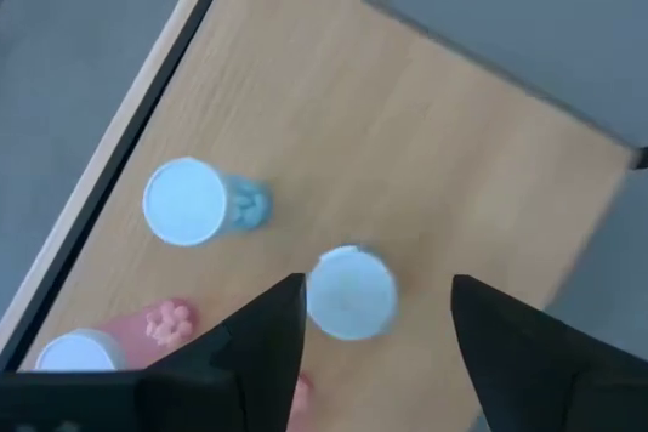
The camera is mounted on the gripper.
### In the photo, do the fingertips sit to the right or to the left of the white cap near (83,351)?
right

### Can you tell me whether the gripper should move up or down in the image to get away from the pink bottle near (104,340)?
up

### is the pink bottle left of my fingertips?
yes

